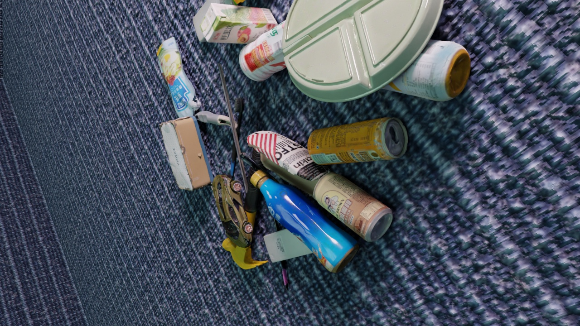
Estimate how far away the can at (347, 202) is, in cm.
62.9
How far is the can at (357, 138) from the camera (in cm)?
60.4
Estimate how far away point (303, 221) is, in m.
0.664
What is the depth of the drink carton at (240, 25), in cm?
70.5
